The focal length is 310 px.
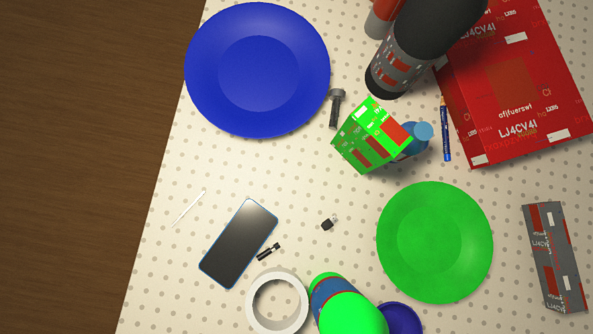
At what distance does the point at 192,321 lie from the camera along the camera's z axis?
20.35 inches

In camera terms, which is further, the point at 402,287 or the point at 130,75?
the point at 130,75

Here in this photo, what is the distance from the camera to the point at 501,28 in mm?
571

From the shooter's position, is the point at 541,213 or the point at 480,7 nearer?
the point at 480,7

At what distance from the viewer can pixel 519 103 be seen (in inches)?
21.61

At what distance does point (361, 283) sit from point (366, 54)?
0.426m

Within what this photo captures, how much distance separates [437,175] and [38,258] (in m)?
1.343

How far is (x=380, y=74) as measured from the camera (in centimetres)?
52.9

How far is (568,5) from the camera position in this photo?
2.139 ft

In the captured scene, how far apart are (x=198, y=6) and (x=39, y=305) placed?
1278 millimetres

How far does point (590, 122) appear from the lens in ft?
1.806

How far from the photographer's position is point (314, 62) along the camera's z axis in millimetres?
587

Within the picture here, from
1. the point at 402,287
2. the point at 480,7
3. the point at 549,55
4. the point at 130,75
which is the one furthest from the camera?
the point at 130,75

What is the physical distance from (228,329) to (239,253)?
0.123 metres

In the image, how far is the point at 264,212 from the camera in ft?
1.781

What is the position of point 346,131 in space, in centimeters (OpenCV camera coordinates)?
(7.5, -5.3, 46.7)

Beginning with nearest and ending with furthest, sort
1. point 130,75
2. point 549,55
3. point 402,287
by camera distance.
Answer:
point 402,287 → point 549,55 → point 130,75

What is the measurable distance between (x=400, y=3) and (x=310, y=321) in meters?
0.544

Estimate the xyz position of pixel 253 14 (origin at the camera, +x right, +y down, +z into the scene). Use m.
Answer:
(-0.082, -0.289, 0.592)

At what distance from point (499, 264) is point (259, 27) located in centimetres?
62.0

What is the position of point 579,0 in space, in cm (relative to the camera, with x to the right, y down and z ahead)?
(59.3, -34.8, 65.5)

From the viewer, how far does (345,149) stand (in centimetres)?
53.0

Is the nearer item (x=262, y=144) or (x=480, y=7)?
(x=480, y=7)
